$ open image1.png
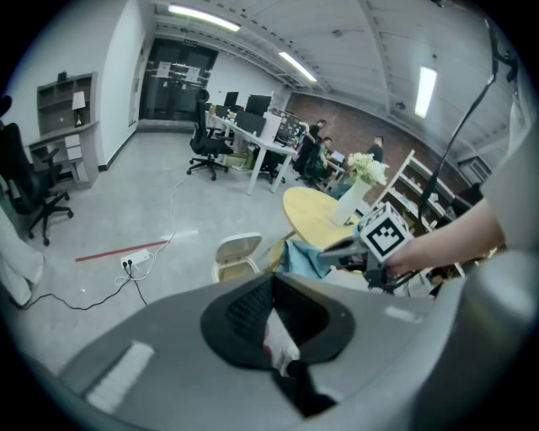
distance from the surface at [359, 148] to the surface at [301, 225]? approximately 3.80 metres
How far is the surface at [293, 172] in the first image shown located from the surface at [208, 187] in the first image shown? approximately 2.53 metres
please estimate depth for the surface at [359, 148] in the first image approximately 2.92 metres
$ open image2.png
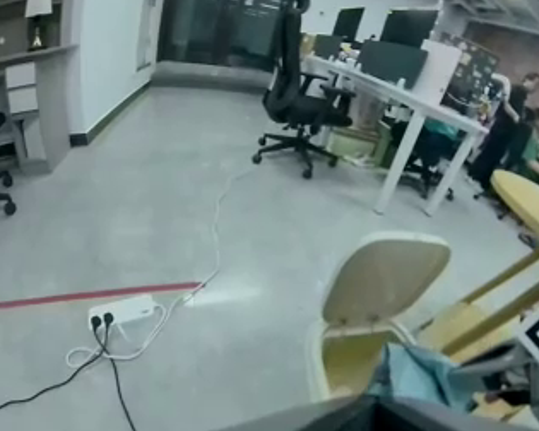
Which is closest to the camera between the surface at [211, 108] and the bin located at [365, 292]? the bin located at [365, 292]
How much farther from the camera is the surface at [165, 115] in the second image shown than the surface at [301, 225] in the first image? 2.17 metres
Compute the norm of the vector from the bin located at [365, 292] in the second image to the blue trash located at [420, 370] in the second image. approximately 0.15 metres
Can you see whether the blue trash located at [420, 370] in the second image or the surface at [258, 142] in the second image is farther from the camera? the surface at [258, 142] in the second image
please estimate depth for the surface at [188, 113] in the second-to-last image approximately 2.94 metres
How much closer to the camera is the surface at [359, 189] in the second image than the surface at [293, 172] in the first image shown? 1.64 metres
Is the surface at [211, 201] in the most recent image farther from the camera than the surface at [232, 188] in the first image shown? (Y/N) N
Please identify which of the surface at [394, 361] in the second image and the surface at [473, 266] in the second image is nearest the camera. the surface at [394, 361] in the second image
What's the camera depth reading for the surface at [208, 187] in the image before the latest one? approximately 1.58 metres
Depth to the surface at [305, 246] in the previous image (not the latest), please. approximately 0.32 metres
